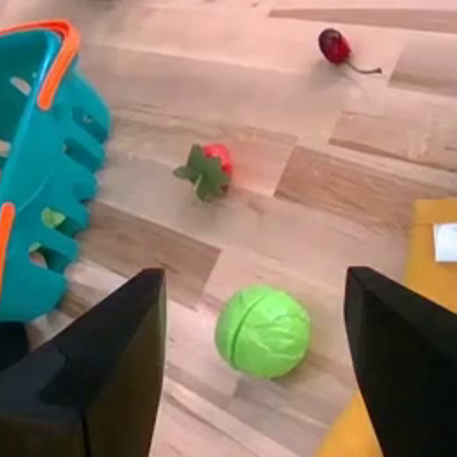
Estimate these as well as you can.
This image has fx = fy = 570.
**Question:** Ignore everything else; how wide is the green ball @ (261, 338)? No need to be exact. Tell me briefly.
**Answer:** Something like 5 centimeters.

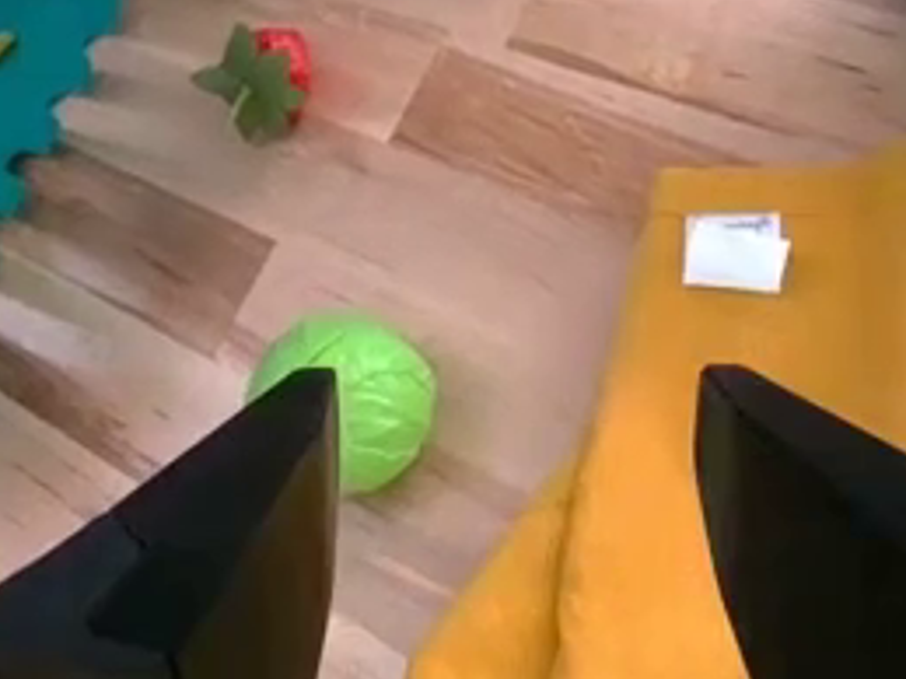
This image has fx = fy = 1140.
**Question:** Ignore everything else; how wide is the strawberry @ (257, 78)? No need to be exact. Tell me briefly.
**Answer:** Something like 3 centimeters.

